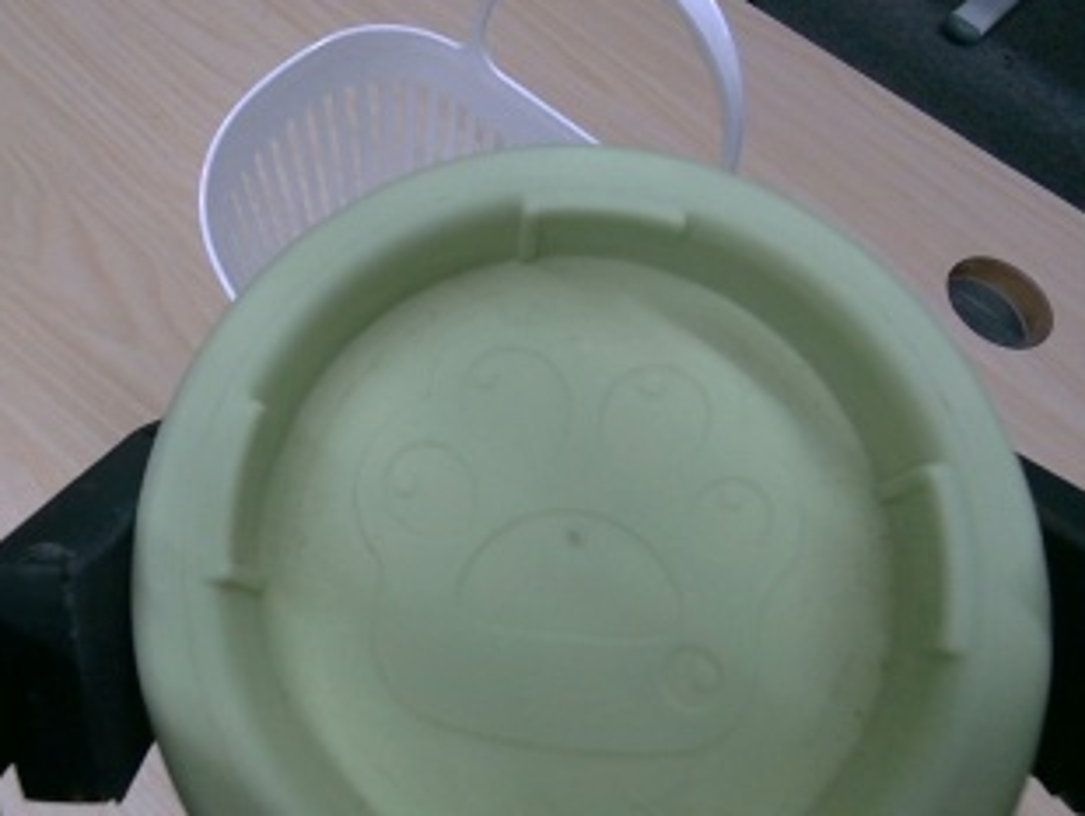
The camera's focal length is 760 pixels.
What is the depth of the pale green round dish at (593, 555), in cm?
6.9
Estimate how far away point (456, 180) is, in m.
0.075
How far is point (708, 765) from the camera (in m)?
0.068
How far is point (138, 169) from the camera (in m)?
0.326
